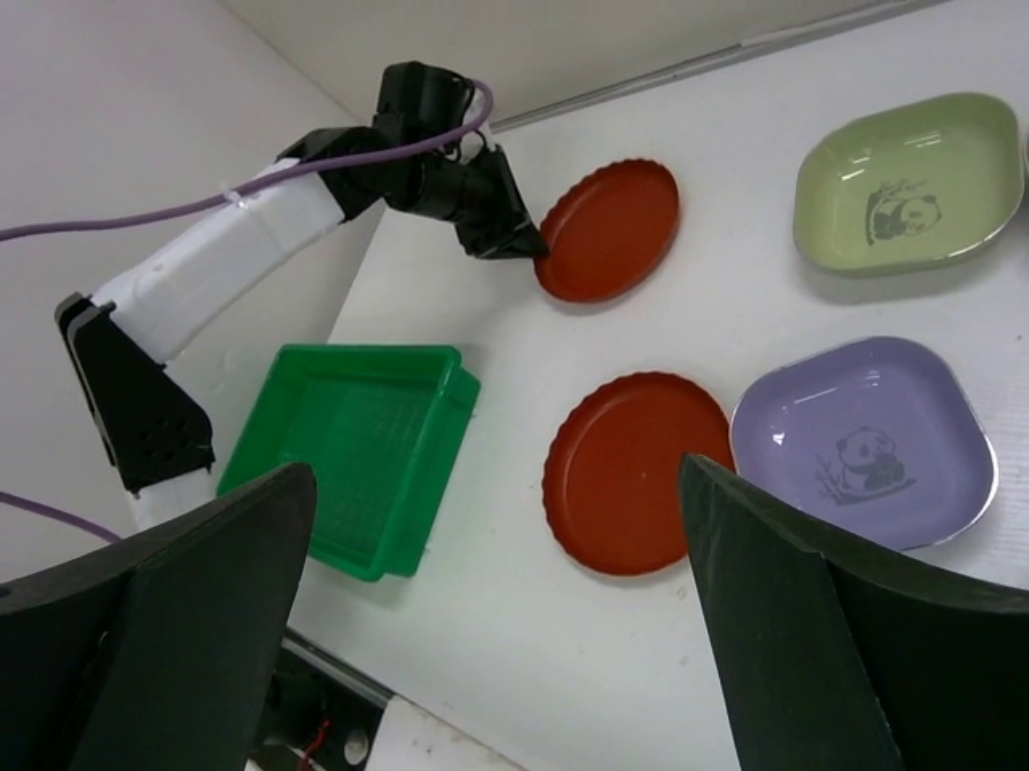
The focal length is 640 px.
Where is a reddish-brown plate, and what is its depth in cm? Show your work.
Pixel: (608, 232)
Edges: (548, 292), (669, 172)
Apparent size = sqrt((669 - 548)^2 + (292 - 172)^2) = 170 px
Physical size: about 17.0 cm
Depth = focal length * physical size / apparent size = 640 * 17.0 / 170 = 64.0 cm
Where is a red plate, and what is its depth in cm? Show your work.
Pixel: (619, 448)
Edges: (583, 562), (683, 379)
Apparent size = sqrt((683 - 583)^2 + (562 - 379)^2) = 209 px
Physical size: about 17.2 cm
Depth = focal length * physical size / apparent size = 640 * 17.2 / 209 = 52.7 cm
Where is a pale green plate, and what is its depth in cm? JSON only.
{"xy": [909, 188], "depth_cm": 48.0}
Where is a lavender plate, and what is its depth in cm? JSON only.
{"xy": [862, 434], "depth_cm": 43.0}
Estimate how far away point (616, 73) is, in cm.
77.9
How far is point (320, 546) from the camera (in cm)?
67.4
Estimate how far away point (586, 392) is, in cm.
59.7
